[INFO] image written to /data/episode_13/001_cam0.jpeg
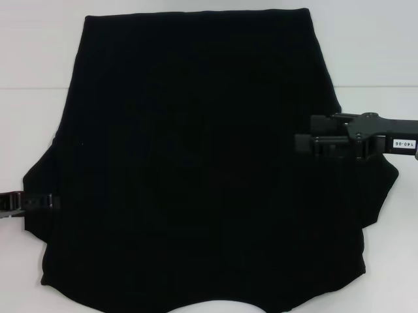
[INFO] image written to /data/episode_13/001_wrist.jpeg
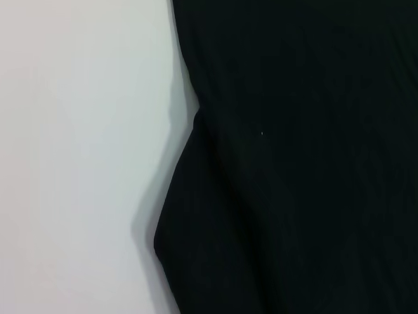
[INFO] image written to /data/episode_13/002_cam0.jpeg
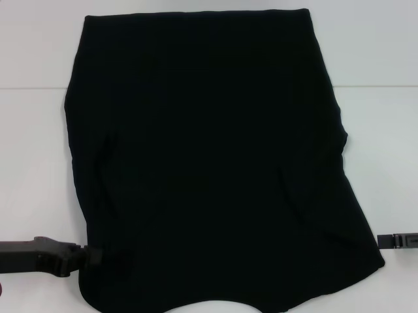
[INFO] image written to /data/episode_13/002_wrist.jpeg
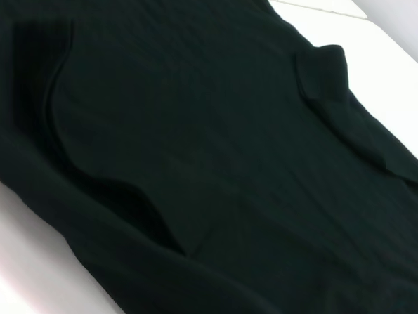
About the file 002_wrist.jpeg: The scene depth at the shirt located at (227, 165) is 30.5 cm.
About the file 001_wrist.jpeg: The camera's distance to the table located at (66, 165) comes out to 21.3 cm.
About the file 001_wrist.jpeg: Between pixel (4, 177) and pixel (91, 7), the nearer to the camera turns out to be pixel (4, 177).
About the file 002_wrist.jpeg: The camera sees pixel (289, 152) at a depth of 36.2 cm.
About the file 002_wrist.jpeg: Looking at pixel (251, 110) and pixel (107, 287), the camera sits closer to pixel (107, 287).
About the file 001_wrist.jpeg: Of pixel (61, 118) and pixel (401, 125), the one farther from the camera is pixel (401, 125).
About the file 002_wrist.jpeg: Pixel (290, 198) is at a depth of 31.9 cm.
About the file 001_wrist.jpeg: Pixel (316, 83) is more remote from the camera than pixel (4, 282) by 17.4 cm.
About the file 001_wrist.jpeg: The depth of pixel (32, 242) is 18.8 cm.
